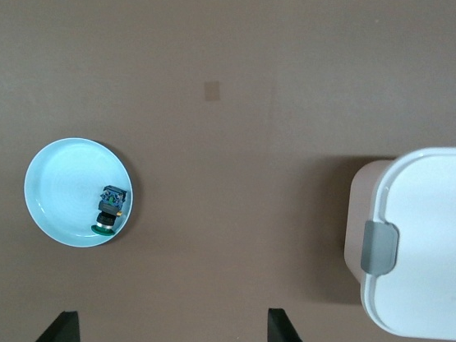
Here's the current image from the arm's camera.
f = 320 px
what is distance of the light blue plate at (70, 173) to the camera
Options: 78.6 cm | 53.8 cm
53.8 cm
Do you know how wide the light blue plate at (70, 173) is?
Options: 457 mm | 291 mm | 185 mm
185 mm
